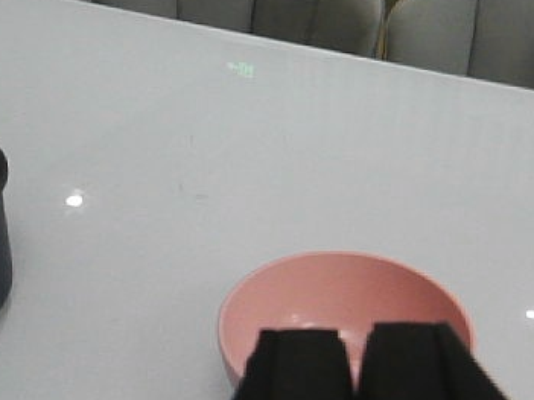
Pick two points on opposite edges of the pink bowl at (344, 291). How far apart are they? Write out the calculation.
Actual size ≈ 13.3 cm
Edge pixels: (219, 319), (461, 310)
Size in the image = sqrt((461 - 219)^2 + (319 - 310)^2) = 242 px
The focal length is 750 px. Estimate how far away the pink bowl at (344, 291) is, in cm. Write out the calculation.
Depth = focal length * actual size / size in the image = 750 * 13.3 / 242 = 41.2 cm
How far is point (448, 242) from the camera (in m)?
0.58
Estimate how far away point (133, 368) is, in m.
0.43
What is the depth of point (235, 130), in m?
0.72
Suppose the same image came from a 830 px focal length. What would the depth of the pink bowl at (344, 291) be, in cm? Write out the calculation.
Depth = focal length * actual size / size in the image = 830 * 13.3 / 242 = 45.6 cm
